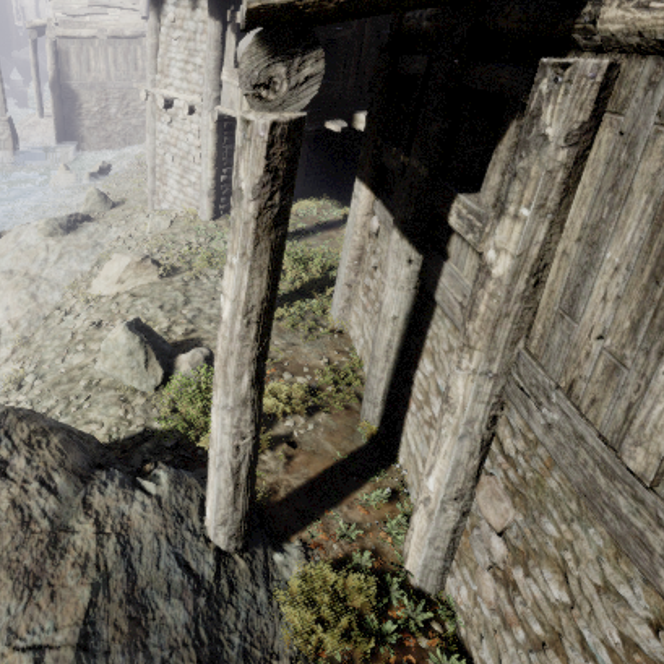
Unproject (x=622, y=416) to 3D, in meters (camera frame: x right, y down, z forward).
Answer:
(1.60, 0.44, 3.15)

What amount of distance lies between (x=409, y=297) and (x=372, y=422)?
6.15ft

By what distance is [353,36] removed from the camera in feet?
37.5

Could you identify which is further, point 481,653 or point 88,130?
point 88,130

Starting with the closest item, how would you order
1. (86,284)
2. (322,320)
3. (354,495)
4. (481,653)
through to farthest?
(481,653) → (354,495) → (322,320) → (86,284)

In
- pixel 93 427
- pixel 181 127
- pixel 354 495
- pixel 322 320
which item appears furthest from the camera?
pixel 181 127

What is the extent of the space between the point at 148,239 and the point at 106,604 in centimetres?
1000

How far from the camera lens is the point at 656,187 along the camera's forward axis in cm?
290

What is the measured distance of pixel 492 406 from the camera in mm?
4333

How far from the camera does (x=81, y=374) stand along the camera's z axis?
7953mm

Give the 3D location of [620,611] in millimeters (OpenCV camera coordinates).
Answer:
(1549, 1490, 3202)

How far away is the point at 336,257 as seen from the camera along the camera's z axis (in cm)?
1209

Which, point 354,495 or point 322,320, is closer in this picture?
point 354,495

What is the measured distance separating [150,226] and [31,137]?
19012 millimetres

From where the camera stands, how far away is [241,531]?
494 cm

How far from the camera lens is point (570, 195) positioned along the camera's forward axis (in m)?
3.52

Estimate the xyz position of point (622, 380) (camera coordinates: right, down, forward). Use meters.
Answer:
(1.61, 0.25, 3.15)

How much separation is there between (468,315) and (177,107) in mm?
11737

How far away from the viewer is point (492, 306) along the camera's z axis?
157 inches

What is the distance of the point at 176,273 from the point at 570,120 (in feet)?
29.3

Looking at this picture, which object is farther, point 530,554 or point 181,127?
point 181,127

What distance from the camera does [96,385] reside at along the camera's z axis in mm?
7595

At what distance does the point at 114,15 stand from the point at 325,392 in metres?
25.8
